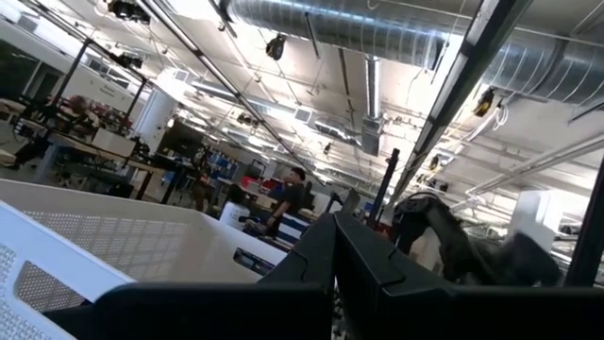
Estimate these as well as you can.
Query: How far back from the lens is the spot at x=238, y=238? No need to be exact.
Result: 0.5 m
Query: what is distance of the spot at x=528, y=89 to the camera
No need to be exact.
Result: 2.0 m
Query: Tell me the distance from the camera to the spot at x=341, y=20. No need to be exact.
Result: 2.2 m
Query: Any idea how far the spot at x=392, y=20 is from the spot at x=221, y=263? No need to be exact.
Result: 2.1 m
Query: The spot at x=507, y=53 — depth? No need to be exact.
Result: 1.8 m
